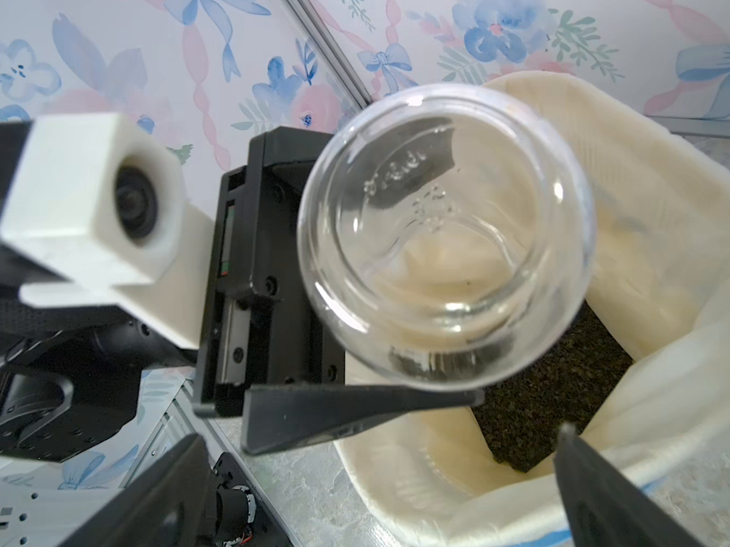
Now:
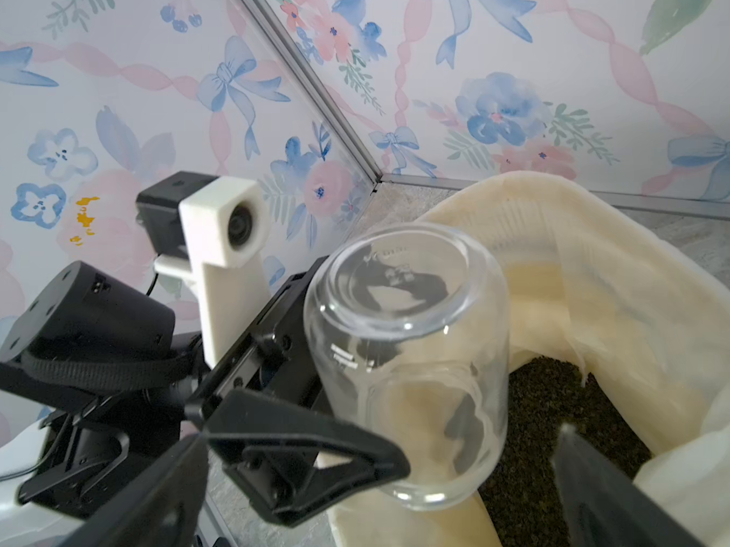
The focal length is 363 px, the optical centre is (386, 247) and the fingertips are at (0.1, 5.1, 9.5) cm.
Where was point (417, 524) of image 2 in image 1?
[410, 426]
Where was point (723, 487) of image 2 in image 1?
[710, 378]
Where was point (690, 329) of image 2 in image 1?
[692, 229]
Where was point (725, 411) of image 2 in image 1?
[721, 305]
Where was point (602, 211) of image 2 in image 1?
[613, 108]
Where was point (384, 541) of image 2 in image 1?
[380, 440]
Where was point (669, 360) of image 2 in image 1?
[664, 266]
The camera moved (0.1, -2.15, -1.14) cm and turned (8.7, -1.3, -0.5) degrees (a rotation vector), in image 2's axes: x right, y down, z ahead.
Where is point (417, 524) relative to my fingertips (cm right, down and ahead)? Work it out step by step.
Same point in image 1: (410, 426)
Lens distortion: small, but non-square pixels can throw off triangulation
Depth: about 27.1 cm
Right of the camera: about 2.3 cm
Down from the camera: about 19.4 cm
Offset = (right, down, depth) - fingertips = (2.3, 19.4, 27.1) - (0.1, 5.1, 9.5) = (2.2, 14.3, 17.6) cm
Is that point where the fingertips would close? no
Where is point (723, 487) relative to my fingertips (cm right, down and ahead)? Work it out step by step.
Same point in image 1: (710, 378)
Lens distortion: small, but non-square pixels can throw off triangulation
Depth: about 15.6 cm
Right of the camera: about 14.6 cm
Down from the camera: about 9.7 cm
Offset = (right, down, depth) - fingertips = (14.6, 9.7, 15.6) - (0.1, 5.1, 9.5) = (14.5, 4.6, 6.1) cm
Is that point where the fingertips would close? no
